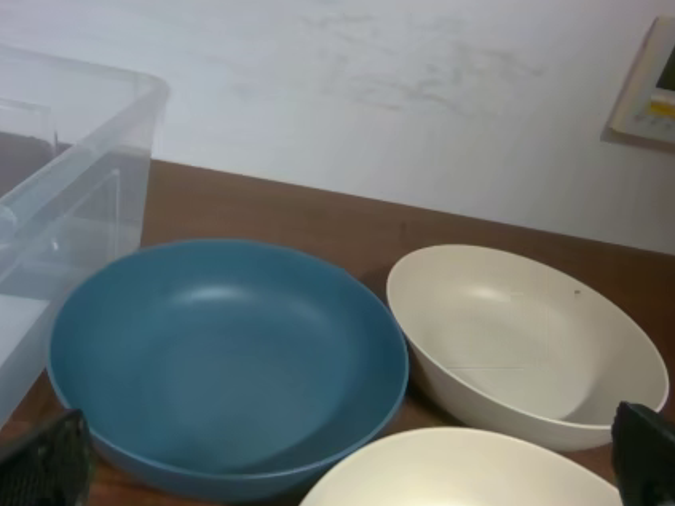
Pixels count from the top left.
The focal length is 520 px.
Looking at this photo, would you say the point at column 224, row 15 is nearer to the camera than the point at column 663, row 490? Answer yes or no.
No
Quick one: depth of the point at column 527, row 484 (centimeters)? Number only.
26.3
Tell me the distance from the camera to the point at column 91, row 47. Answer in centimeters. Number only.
54.2
